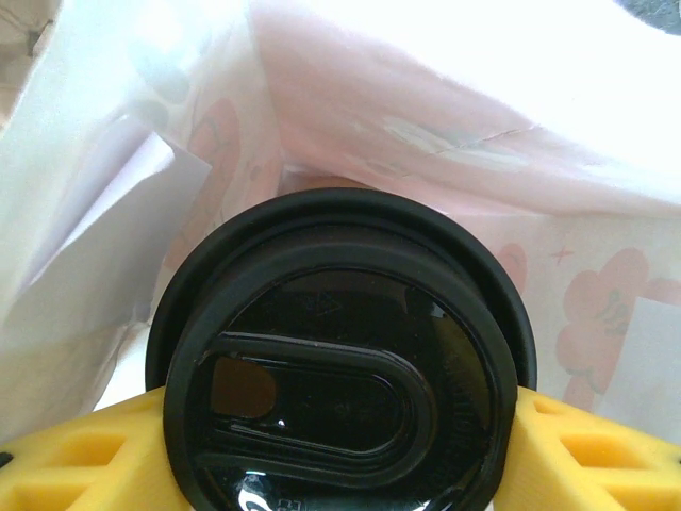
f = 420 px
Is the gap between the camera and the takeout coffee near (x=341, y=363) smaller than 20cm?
yes
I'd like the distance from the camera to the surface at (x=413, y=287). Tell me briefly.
Somewhere near 7.8cm.
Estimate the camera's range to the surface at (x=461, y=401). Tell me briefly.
About 8.0cm from the camera.
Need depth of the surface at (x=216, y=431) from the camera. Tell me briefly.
Looks like 8.0cm.
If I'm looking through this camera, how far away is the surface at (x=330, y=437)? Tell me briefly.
Maybe 8.2cm.
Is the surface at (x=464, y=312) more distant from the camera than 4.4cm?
yes
